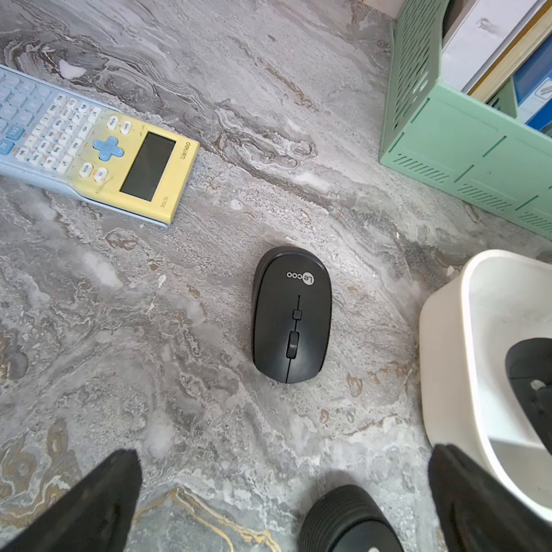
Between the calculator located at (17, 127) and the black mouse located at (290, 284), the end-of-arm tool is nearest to the black mouse.
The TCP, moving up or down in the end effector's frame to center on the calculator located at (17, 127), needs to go 0.081 m up.
